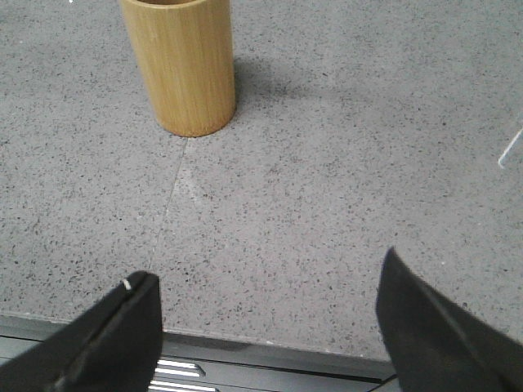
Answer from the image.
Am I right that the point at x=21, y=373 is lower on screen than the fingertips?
yes

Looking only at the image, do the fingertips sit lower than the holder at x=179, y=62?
yes

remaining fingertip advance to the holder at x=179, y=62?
217 millimeters

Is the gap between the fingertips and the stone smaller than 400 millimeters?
yes

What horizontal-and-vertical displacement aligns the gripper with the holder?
left by 64 millimeters, up by 52 millimeters

